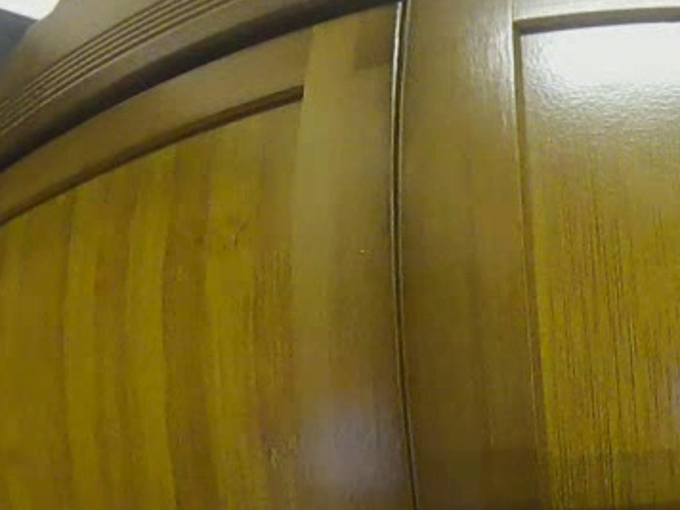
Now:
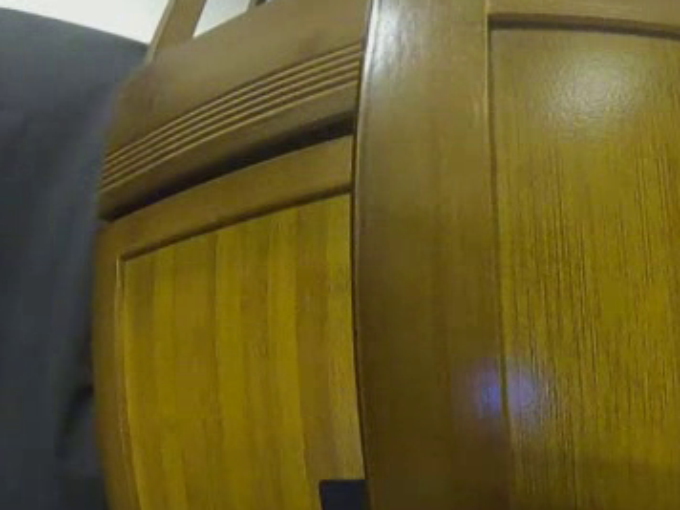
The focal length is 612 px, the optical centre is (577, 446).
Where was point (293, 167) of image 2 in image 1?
[175, 95]
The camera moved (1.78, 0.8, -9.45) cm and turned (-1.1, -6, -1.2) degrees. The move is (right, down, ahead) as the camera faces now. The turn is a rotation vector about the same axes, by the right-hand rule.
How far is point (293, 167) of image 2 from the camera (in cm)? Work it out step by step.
In image 1: (175, 95)
Lens distortion: too large to triangulate
Depth by eye ≈ 25.9 cm
